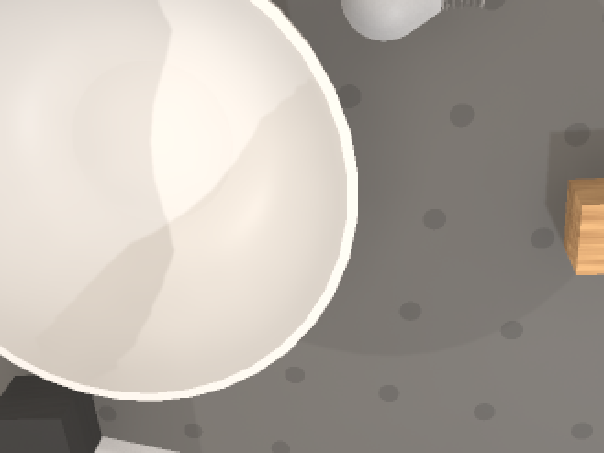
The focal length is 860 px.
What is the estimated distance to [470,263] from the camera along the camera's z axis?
1.010 ft

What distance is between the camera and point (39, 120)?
0.295 m

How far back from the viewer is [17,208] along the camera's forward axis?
297mm

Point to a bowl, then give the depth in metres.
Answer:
(118,164), 0.301 metres

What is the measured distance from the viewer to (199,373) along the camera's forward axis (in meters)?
0.280

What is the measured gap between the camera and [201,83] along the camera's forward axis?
0.942 ft

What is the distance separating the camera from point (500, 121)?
28.8cm

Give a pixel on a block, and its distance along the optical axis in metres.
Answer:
(43, 433), 0.315 metres

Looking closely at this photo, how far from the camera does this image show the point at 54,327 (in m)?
0.291

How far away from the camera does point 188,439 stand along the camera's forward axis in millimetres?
349
